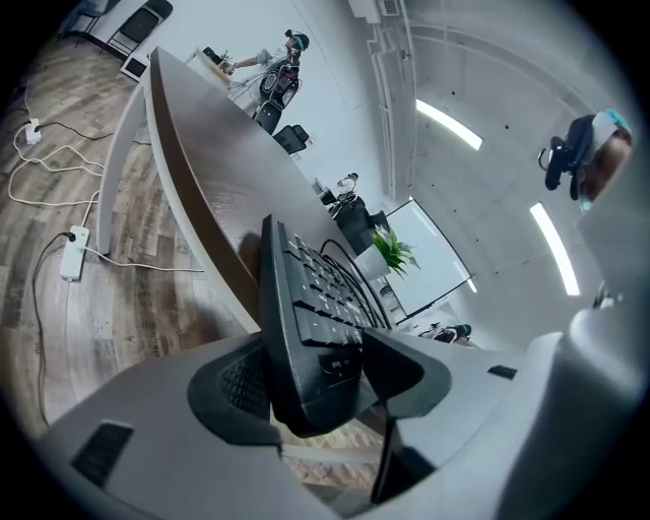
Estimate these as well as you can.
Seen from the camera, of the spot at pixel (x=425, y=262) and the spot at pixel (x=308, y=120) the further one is the spot at pixel (x=308, y=120).
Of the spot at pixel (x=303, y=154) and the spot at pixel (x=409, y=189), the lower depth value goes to the spot at pixel (x=303, y=154).
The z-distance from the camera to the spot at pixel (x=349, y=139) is 3.09 m.
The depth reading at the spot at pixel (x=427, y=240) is 1.58 m.
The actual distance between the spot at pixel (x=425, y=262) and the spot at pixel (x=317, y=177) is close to 3.26 m.
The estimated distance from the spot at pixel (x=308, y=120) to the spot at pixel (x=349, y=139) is 1.17 m.
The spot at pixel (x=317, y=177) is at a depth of 3.69 m.
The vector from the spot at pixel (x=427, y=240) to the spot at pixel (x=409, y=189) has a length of 4.54 m.
